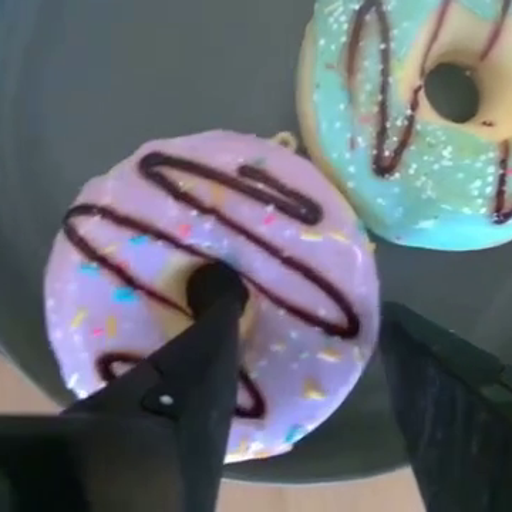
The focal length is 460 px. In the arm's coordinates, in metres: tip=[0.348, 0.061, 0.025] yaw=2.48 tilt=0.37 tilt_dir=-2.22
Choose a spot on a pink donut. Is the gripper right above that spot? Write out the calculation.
Pink donut: pixel (214, 285)
Going straight down, the gripper lands at: (316, 335)
Offset right in the picture ≈ -0.023 m
Offset up in the picture ≈ 0.013 m
Picture right, in the arm's axes = (cos(yaw), sin(yaw)) = (cos(2.48), sin(2.48)) = (-0.789, 0.614)
Picture up, in the arm's axes = (-sin(yaw), cos(yaw)) = (-0.614, -0.789)
Move = offset right × picture right + offset up × picture up = -0.023 × (-0.789, 0.614) + 0.013 × (-0.614, -0.789) = (0.010, -0.024) m
Goal = tip + move = (0.348, 0.061) + (0.010, -0.024) = (0.358, 0.037) m
Length of the move = √(0.010² + (-0.024)²) = 0.026 m
Lined up (within 0.02 m)? 0.026 ≥ 0.02, so no
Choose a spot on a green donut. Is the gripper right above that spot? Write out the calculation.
Green donut: pixel (462, 105)
Going straight down, the gripper lands at: (316, 335)
Offset right in the picture ≈ 0.043 m
Offset up in the picture ≈ 0.061 m
Picture right, in the arm's axes = (cos(yaw), sin(yaw)) = (cos(2.48), sin(2.48)) = (-0.789, 0.614)
Picture up, in the arm's axes = (-sin(yaw), cos(yaw)) = (-0.614, -0.789)
Move = offset right × picture right + offset up × picture up = 0.043 × (-0.789, 0.614) + 0.061 × (-0.614, -0.789) = (-0.071, -0.022) m
Goal = tip + move = (0.348, 0.061) + (-0.071, -0.022) = (0.277, 0.039) m
Length of the move = √((-0.071)² + (-0.022)²) = 0.074 m
Lined up (within 0.02 m)? 0.074 ≥ 0.02, so no
